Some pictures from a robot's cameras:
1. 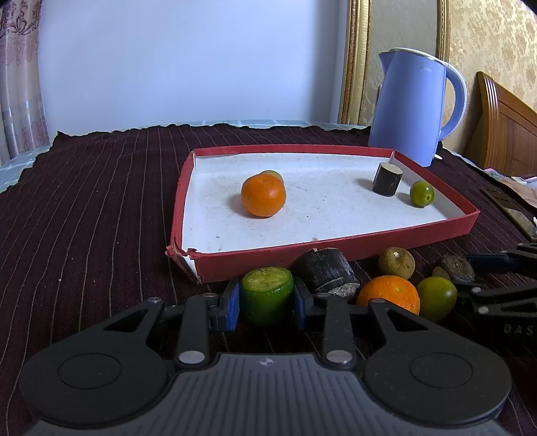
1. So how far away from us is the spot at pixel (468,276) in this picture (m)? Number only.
0.154
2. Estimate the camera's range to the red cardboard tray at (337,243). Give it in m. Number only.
0.169
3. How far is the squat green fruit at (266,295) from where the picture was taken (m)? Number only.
0.128
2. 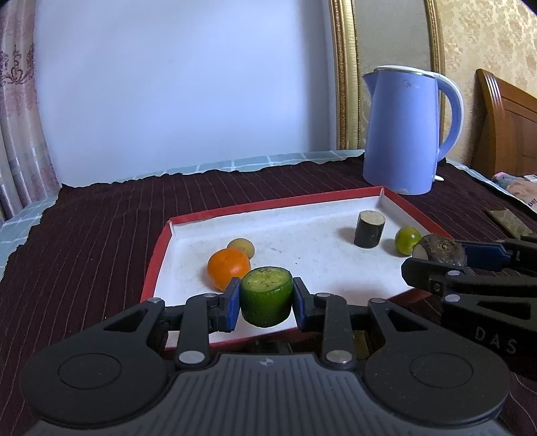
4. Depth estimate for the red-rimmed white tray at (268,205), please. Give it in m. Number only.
0.328
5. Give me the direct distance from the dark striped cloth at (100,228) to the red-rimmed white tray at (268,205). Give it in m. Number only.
0.293
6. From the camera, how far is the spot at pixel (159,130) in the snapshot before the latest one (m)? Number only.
0.498
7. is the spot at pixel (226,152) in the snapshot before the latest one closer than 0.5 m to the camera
Yes.
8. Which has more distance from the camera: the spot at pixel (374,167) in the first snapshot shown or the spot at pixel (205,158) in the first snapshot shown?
spot at pixel (374,167) in the first snapshot shown
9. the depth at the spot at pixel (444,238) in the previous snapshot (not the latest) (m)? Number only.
0.220
